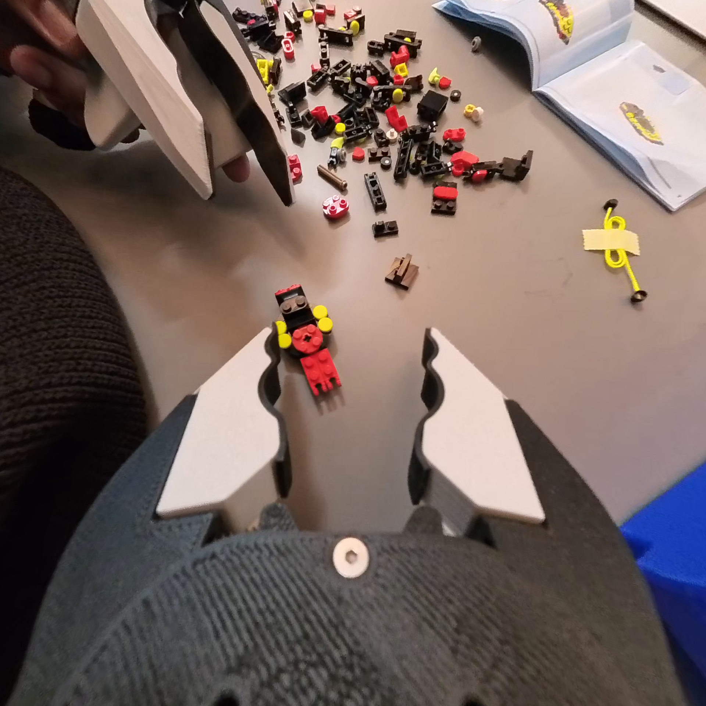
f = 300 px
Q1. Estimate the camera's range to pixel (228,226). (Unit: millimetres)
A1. It's roughly 196mm from the lens.

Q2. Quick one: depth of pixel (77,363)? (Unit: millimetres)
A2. Somewhere near 136mm.

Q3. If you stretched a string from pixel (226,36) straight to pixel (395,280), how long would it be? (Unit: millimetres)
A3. That's roughly 151mm.

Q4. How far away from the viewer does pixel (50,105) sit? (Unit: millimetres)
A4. 172mm from the camera.

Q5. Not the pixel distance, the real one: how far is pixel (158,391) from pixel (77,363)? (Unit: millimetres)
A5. Approximately 39mm.

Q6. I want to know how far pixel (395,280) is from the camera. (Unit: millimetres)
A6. Maybe 181mm.

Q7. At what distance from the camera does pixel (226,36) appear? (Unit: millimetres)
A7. Looks like 151mm.

